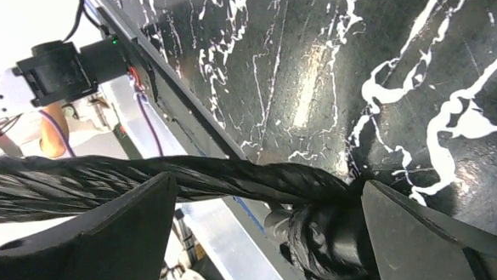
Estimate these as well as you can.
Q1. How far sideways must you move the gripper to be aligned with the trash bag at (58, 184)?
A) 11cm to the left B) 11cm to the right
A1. A

